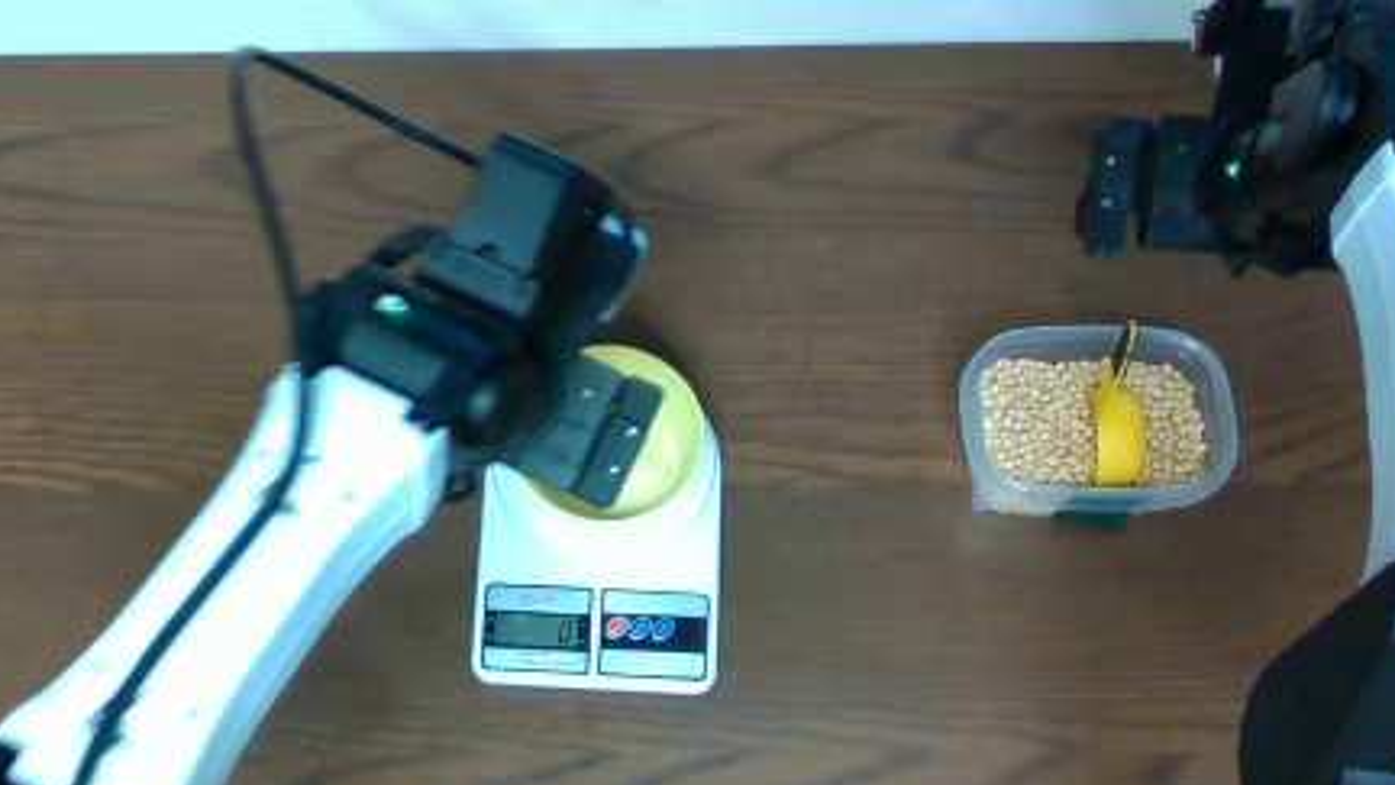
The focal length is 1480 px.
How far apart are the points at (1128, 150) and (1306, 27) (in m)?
0.118
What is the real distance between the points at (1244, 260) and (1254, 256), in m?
0.005
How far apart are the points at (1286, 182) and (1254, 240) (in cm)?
7.4
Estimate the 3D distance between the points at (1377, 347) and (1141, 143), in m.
0.245
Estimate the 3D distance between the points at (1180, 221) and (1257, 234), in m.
0.040
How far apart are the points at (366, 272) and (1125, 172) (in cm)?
43.0
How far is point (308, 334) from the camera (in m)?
0.535
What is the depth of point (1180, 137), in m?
0.733
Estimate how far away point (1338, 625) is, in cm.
50.2
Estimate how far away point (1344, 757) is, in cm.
50.1
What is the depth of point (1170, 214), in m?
0.736
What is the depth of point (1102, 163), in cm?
75.4
